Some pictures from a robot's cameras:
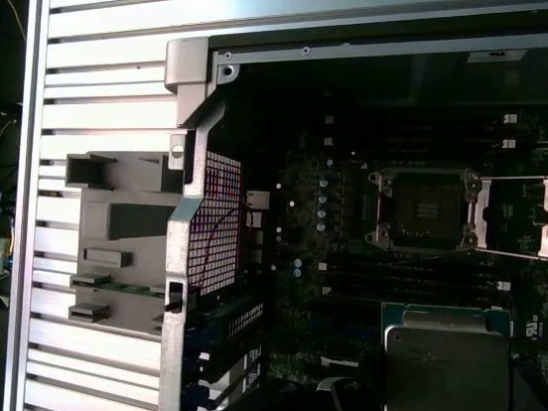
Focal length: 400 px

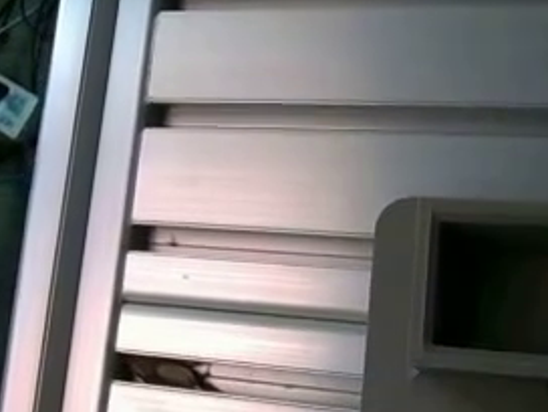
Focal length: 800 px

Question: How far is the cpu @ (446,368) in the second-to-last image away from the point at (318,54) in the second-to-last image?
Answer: Roughly 17.3 centimetres in a straight line.

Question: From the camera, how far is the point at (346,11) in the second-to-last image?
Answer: 36.4 centimetres, roughly.

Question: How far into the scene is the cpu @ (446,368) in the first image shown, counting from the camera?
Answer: That's 13.8 centimetres.

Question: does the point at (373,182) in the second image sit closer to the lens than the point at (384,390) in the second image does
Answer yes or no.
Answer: no

